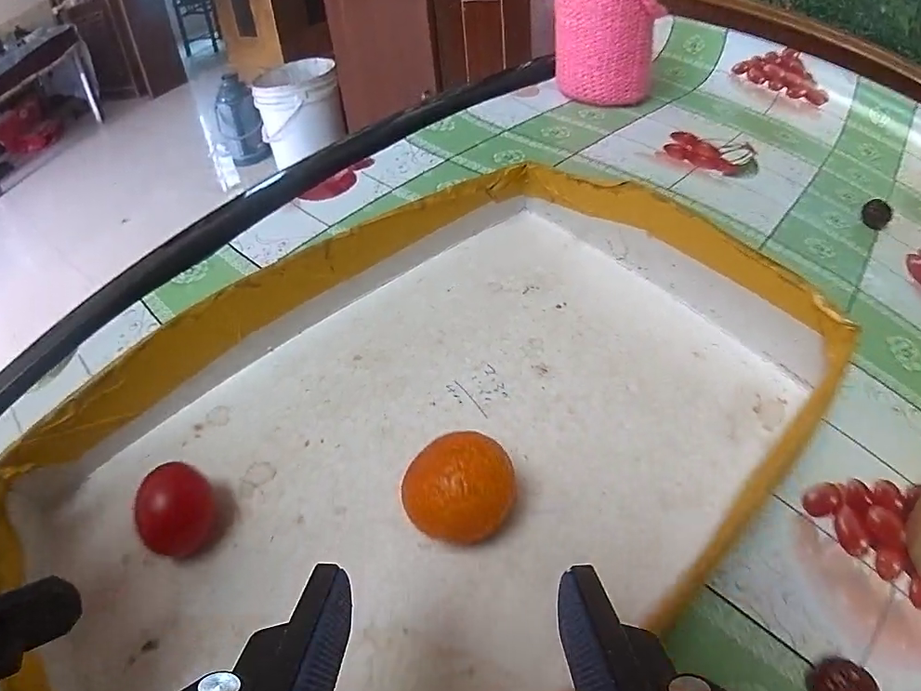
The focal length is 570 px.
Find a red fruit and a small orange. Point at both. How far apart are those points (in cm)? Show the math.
Red fruit: at (171, 505), depth ≈ 17.2 cm
Small orange: at (460, 479), depth ≈ 16.6 cm
Gap across the image ≈ 9.5 cm
Depth gap = 17.2 − 16.6 = 0.6 cm
Straight-line distance = √(gap across the image² + depth gap²) = √(9.5² + 0.6²) = 9.5 cm
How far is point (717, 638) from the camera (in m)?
0.158
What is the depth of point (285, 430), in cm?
21.6
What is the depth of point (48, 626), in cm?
11.3
